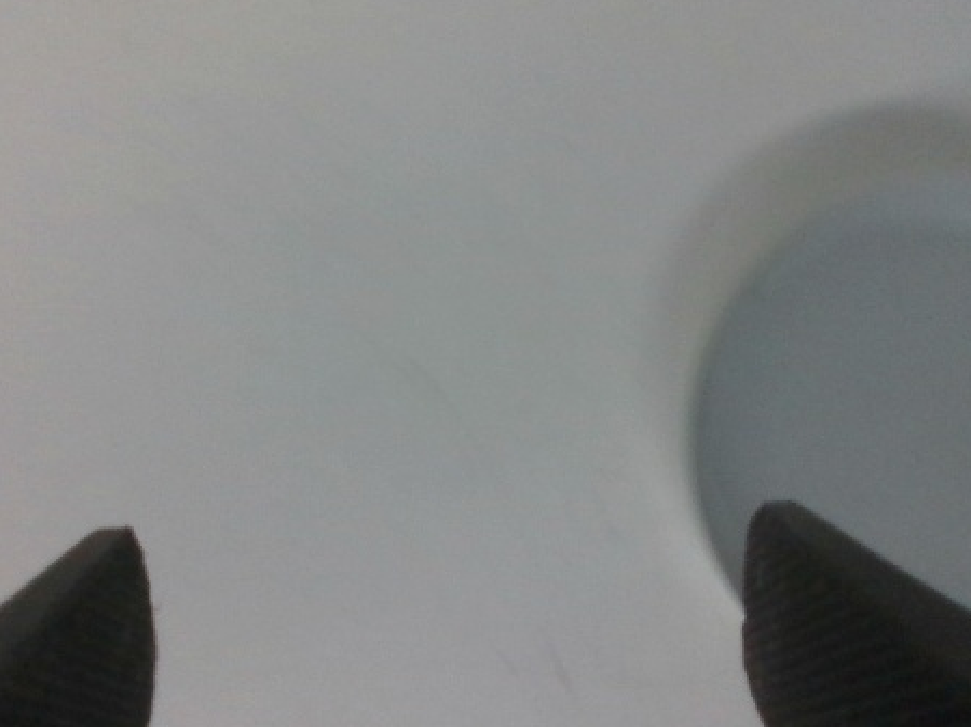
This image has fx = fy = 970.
Looking at the image, how far left or right of the fingertips is the bowl at x=913, y=417? No need to be exact.
Answer:
Right by 17 cm.
how much further forward from the gripper tips to the bowl at x=913, y=417
No need to be exact.
Answer:
22 cm.
